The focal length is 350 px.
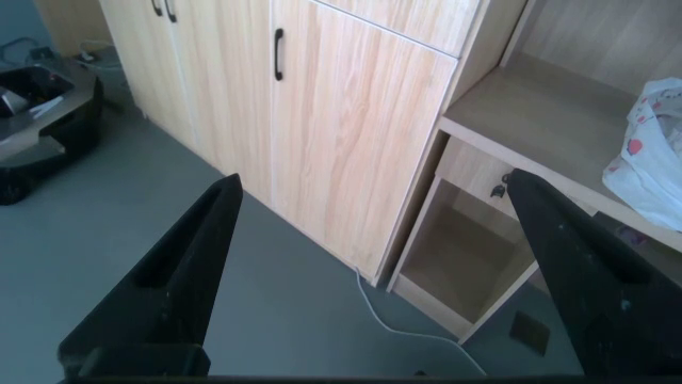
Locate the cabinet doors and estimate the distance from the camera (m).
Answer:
(341, 117), 0.784 m

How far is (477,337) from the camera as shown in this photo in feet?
3.38

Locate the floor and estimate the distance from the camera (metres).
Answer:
(266, 288), 1.052 metres

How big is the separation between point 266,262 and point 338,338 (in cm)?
31.4

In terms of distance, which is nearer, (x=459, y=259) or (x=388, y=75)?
(x=388, y=75)

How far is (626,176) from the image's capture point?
1.782 feet

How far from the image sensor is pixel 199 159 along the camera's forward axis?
1.31 m

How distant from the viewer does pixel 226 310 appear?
996mm

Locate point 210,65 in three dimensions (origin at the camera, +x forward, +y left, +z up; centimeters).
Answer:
(95.5, 34.7, 36.2)

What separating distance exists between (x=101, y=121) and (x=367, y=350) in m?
1.30

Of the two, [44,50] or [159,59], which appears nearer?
[159,59]

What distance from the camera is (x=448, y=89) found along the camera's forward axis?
0.62 metres

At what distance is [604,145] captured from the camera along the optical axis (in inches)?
25.61

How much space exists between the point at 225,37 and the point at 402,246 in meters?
0.71

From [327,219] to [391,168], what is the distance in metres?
0.31

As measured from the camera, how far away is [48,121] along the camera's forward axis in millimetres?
1094

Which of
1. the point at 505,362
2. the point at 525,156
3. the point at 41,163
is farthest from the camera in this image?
the point at 41,163

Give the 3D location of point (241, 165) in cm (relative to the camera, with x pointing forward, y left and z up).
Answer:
(113.8, 31.3, 10.8)

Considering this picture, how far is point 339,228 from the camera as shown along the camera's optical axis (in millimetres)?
1011
